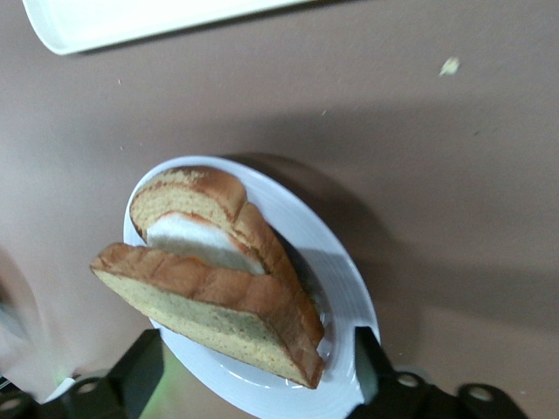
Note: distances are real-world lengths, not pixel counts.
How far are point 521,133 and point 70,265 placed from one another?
18.96 inches

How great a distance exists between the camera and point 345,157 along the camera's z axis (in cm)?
19.1

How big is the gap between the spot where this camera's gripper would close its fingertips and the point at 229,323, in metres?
0.017

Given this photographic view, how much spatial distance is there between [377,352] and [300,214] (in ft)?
0.253

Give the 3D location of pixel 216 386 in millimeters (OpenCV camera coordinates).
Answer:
(-56, 150, 287)

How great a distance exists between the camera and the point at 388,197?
18.7 centimetres

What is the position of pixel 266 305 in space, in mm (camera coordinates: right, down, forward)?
(-7, 43, 151)

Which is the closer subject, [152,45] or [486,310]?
[486,310]

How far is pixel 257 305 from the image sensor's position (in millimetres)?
151

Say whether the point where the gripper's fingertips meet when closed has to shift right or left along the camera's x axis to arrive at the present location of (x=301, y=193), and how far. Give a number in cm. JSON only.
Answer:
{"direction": "right", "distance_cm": 2.4}

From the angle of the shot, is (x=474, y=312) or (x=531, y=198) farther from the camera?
(x=474, y=312)

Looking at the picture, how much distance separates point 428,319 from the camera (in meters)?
0.202

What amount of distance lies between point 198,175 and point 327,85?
0.086 m

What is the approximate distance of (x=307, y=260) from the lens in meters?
0.189

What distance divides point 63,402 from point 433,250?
175 millimetres

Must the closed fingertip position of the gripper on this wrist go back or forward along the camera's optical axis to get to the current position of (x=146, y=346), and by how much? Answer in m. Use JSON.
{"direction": "back", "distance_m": 0.032}

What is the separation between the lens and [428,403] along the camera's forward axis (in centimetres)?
9.8

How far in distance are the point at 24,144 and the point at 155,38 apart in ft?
0.836

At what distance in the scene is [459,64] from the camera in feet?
0.488

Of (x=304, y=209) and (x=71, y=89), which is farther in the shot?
(x=71, y=89)

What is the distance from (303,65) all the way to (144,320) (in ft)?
1.091

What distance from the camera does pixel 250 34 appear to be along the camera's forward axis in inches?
7.56

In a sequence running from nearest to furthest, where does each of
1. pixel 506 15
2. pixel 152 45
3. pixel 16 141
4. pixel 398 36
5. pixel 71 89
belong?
pixel 506 15 < pixel 398 36 < pixel 152 45 < pixel 71 89 < pixel 16 141

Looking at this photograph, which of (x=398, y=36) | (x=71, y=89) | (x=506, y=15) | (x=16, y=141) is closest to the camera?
(x=506, y=15)

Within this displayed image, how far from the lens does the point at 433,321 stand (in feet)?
0.659

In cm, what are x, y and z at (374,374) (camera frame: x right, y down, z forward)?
(3.2, 5.6, 11.5)

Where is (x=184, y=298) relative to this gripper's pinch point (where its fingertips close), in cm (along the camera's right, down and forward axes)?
(-3.9, -1.5, 0.9)
